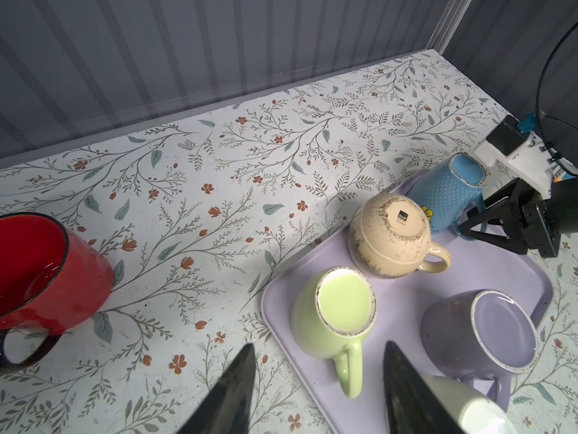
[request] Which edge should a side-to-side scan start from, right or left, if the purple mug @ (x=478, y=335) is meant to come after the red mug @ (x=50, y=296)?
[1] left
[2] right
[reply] 1
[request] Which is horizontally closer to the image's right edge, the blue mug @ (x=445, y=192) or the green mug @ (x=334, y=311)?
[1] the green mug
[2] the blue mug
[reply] 2
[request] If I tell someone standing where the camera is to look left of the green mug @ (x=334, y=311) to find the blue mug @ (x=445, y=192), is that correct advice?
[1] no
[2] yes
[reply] 1
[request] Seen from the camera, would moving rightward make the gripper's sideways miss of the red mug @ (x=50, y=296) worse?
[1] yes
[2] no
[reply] 1
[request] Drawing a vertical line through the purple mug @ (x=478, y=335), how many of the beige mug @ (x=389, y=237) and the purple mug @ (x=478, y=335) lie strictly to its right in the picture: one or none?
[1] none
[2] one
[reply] 1
